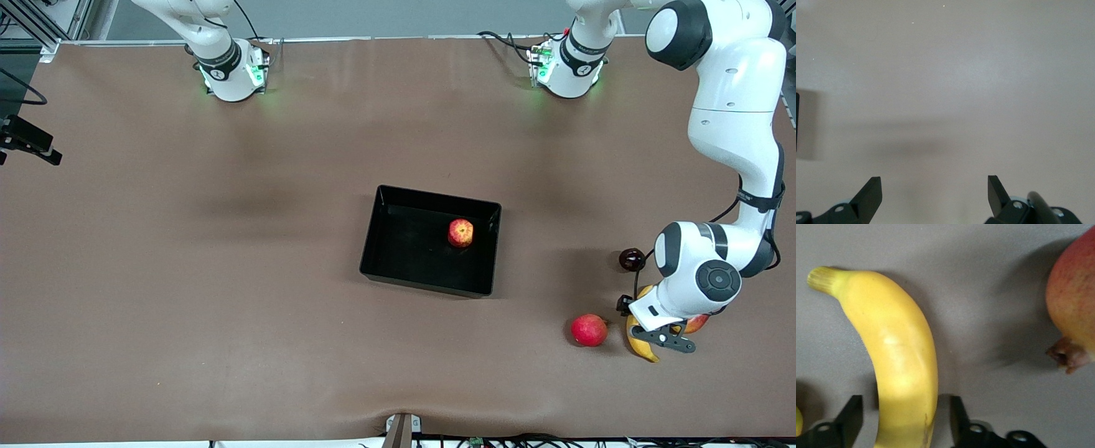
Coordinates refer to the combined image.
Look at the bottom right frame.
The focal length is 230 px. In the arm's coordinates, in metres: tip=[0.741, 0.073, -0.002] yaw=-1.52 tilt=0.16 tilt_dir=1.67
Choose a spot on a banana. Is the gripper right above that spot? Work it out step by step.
Banana: pixel (897, 361)
Spot straight below the gripper: (905, 414)
Error right in the picture ~ 0.005 m, ignoring height (the point only appears left of the landing spot because of the viewpoint)
Error up in the picture ~ 0.049 m
Picture right, in the arm's axes = (cos(yaw), sin(yaw)) = (cos(-1.52), sin(-1.52)) = (0.051, -0.999)
Picture up, in the arm's axes = (-sin(yaw), cos(yaw)) = (0.999, 0.051)
Move = error right * picture right + error up * picture up = 0.005 * (0.051, -0.999) + 0.049 * (0.999, 0.051) = (0.049, -0.002) m
Goal = tip + move = (0.741, 0.073) + (0.049, -0.002) = (0.790, 0.071) m
Distance to move = sqrt(0.049**2 + (-0.002)**2) = 0.049 m
Lined up (within 0.02 m)? 0.049 >= 0.02, so no
